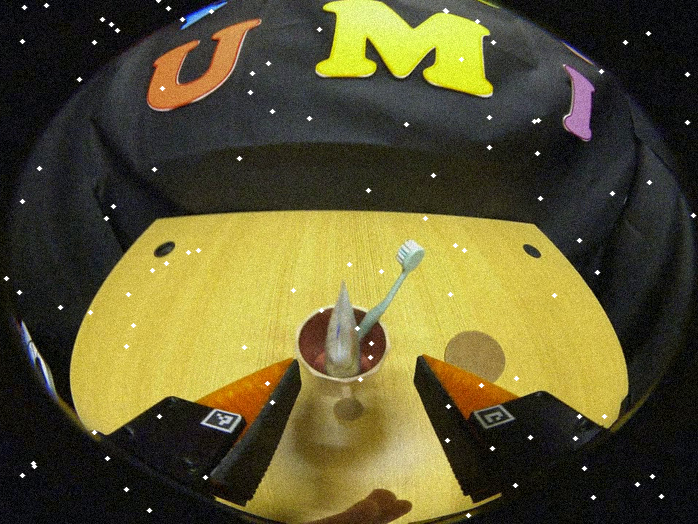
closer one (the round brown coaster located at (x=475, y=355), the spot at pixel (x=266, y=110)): The round brown coaster located at (x=475, y=355)
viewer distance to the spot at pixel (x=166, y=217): 0.463 metres
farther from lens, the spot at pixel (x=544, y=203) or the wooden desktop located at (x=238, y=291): The spot at pixel (x=544, y=203)
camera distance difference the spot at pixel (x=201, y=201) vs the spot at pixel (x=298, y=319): 0.156 metres
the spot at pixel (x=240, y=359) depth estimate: 0.230 metres
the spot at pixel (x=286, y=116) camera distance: 0.326 metres
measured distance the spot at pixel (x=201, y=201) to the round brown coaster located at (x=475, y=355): 0.611 metres
